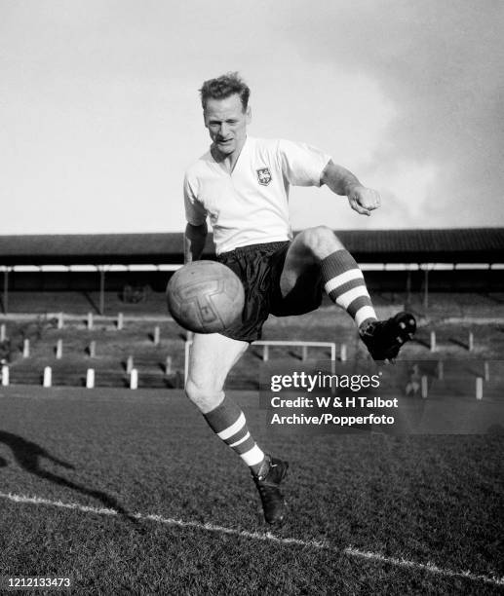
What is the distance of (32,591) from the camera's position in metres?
3.95

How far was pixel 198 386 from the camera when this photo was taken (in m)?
4.36

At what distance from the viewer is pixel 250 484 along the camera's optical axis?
7266mm

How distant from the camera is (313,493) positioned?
266 inches

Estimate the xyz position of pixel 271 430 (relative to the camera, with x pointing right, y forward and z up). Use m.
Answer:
(0.38, 12.88, -2.57)

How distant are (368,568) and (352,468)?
13.0 ft

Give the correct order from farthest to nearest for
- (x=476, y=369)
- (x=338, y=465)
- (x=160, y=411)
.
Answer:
(x=476, y=369)
(x=160, y=411)
(x=338, y=465)

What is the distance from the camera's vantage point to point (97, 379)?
91.1 feet

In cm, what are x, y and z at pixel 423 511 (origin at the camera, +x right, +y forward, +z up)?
(156, 604, -194)

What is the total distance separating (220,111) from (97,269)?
41.5m

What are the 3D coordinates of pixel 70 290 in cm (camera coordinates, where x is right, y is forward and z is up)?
(-1199, 4406, 48)

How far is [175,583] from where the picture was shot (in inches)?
160

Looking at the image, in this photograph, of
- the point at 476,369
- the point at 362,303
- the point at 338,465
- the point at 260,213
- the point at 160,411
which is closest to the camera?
the point at 362,303

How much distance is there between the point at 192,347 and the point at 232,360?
284 mm

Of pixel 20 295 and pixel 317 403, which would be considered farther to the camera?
pixel 20 295

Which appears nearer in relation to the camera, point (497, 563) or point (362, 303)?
point (362, 303)

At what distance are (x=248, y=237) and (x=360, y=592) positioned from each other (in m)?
2.29

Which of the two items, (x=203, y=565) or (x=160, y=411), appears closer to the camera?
(x=203, y=565)

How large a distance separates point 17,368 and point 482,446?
23621 millimetres

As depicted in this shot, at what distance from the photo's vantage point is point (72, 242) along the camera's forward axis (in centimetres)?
4472

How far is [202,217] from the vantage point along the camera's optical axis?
489 cm

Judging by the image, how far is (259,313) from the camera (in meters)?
4.35

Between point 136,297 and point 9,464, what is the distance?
34102 millimetres
